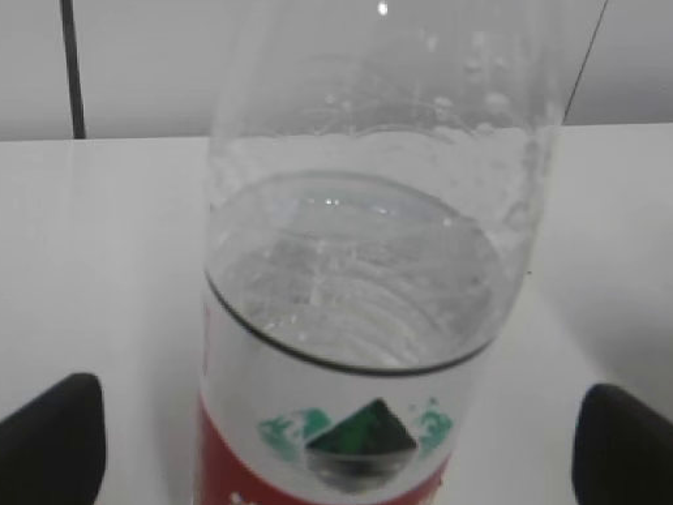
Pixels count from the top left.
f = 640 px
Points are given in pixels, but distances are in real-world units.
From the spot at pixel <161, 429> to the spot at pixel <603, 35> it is 42.5 cm.
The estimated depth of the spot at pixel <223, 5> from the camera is 35.9 cm.
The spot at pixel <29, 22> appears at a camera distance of 33.0 cm.
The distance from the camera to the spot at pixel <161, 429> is 18.8 cm.
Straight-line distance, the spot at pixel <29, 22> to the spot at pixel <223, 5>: 10.1 cm.
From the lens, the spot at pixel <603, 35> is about 46.6 cm away.
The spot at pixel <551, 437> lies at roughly 22.9 cm from the camera.
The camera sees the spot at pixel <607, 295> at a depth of 31.2 cm.
